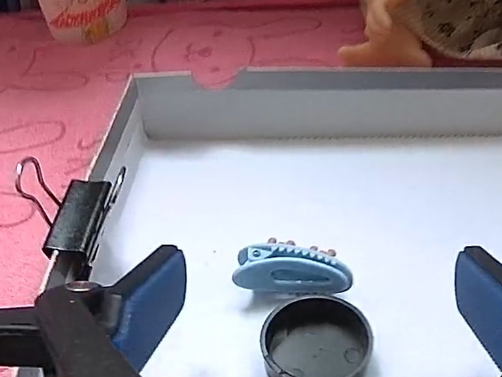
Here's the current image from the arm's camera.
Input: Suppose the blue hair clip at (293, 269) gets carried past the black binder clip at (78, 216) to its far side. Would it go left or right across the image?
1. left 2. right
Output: 1. left
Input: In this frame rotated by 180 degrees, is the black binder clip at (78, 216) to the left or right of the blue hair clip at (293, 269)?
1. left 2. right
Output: 2. right
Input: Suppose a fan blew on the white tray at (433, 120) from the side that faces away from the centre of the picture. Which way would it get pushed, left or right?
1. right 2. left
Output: 2. left
